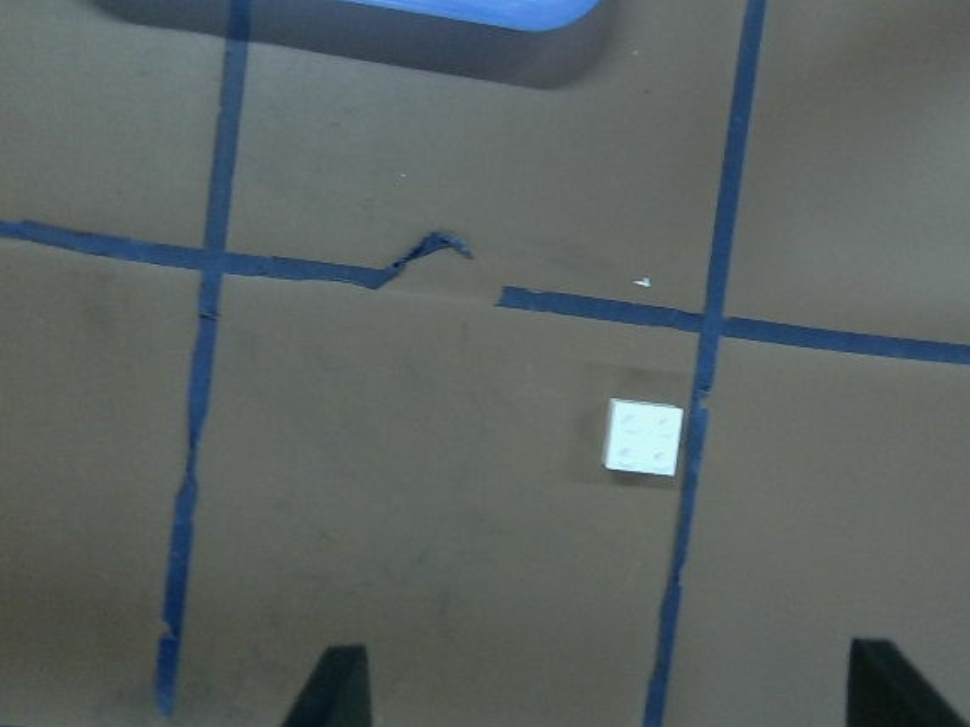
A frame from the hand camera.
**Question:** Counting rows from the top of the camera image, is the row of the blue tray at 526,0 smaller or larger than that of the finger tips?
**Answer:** Smaller

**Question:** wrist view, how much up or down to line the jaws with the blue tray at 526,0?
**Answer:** Up: 20.4 centimetres

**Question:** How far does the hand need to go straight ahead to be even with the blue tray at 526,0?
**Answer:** Around 19.8 centimetres

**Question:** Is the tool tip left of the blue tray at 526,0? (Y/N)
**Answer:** N

